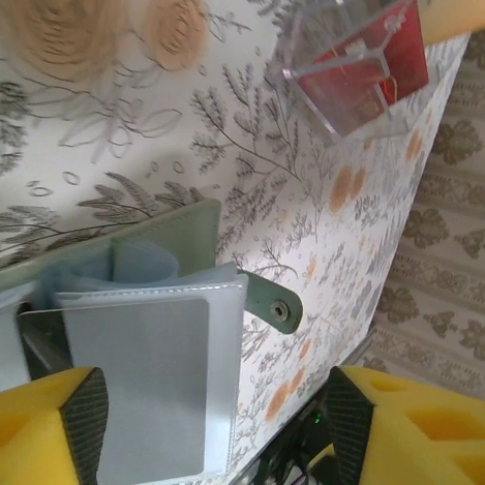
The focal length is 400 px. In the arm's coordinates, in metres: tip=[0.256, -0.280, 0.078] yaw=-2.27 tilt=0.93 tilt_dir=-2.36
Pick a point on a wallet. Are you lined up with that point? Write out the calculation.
Wallet: pixel (135, 303)
Where the gripper would land, going straight down: (114, 324)
Error right in the image ≈ 0.007 m
Error up in the image ≈ 0.004 m
Image right, in the arm's axes = (cos(yaw), sin(yaw)) = (cos(-2.27), sin(-2.27)) = (-0.644, -0.765)
Image up, in the arm's axes = (-sin(yaw), cos(yaw)) = (0.765, -0.644)
Move = error right × image right + error up × image up = 0.007 × (-0.644, -0.765) + 0.004 × (0.765, -0.644) = (-0.001, -0.008) m
New position = tip + move = (0.256, -0.280) + (-0.001, -0.008) = (0.255, -0.288) m
Distance to move = √((-0.001)² + (-0.008)²) = 0.008 m
Lined up (within 0.02 m)? 0.008 < 0.02, so yes
